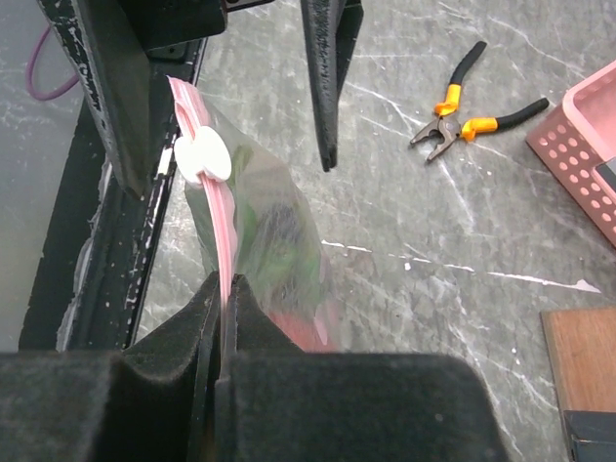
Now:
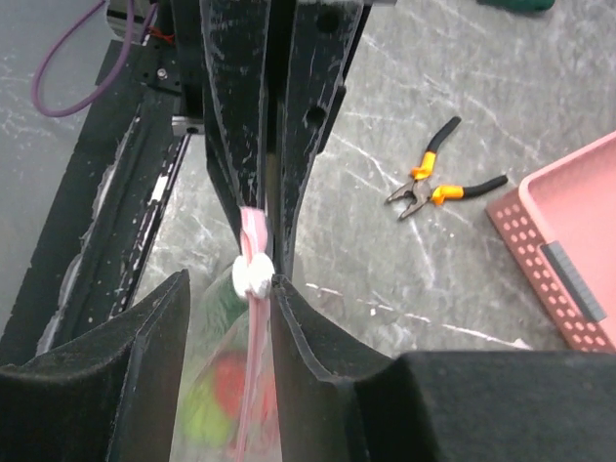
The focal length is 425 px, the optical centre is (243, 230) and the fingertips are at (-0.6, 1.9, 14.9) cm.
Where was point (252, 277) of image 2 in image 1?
[202, 158]
